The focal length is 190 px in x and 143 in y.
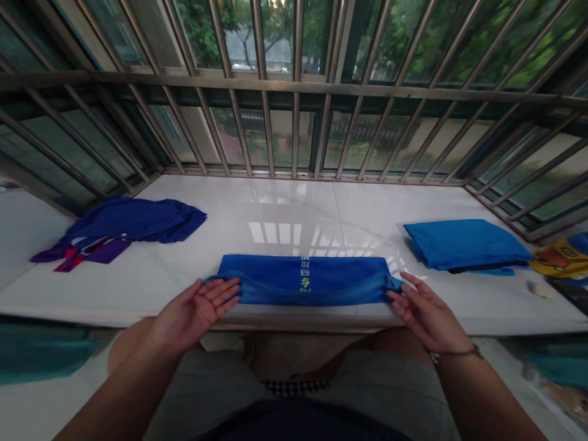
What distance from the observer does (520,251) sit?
0.451 meters

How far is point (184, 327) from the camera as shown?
338 millimetres

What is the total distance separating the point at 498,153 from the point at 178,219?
127.1 cm

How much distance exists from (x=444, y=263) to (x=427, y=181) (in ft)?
1.936

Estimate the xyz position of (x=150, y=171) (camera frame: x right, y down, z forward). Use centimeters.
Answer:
(-61.1, -27.7, 83.4)

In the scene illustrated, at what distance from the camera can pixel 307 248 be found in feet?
6.649

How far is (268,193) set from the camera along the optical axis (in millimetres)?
987

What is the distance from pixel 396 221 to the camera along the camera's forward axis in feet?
3.363

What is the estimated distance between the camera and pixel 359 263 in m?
0.508

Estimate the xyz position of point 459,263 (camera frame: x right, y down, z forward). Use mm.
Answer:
(425, 147, 470)

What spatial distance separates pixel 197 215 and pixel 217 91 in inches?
21.35

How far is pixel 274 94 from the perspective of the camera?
601mm

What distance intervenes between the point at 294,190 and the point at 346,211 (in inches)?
12.55

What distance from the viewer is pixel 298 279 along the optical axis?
499mm

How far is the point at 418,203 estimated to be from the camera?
927 millimetres

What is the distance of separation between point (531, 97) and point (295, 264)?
0.926 metres

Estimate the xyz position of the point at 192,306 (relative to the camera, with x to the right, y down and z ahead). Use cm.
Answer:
(-18.8, 21.1, 37.4)
